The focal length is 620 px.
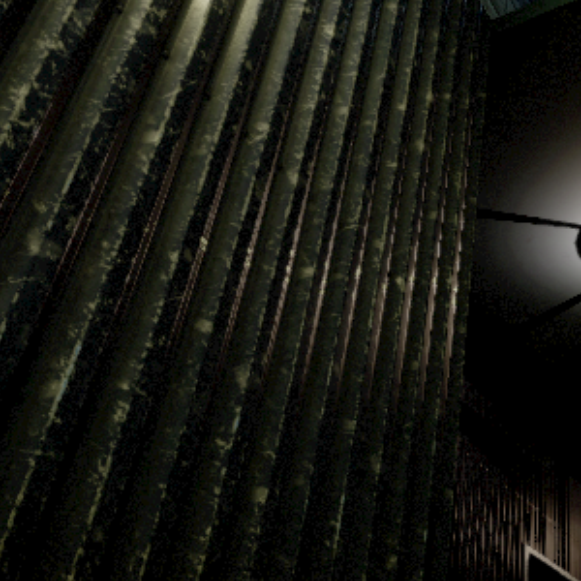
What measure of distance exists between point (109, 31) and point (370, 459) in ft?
4.78

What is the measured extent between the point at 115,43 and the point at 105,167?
0.32 metres

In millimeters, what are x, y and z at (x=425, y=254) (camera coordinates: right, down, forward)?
(497, -142, 2539)

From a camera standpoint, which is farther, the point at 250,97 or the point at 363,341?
the point at 363,341

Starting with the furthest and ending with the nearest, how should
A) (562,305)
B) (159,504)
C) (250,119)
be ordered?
1. (562,305)
2. (250,119)
3. (159,504)

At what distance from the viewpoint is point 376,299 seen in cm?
220

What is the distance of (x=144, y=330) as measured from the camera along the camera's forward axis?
137 cm

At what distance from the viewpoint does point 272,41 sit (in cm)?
193

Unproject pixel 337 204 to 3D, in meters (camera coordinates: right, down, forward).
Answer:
(0.14, -0.28, 2.09)

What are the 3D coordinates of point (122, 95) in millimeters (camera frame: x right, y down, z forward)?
(-399, -462, 1411)

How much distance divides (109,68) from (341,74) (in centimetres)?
107

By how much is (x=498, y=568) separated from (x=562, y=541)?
2.10 meters

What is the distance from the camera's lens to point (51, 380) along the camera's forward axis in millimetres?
1158

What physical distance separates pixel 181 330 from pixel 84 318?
10.8 inches

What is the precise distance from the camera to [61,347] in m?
1.19

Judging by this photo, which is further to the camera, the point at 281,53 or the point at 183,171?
the point at 281,53

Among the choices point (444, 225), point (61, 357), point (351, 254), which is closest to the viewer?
point (61, 357)

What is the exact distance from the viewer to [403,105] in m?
2.59

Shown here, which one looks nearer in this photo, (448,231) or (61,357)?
(61,357)

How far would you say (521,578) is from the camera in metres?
7.85

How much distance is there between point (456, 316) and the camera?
2.67 metres

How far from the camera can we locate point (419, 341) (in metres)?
2.39

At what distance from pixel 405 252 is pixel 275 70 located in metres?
0.86
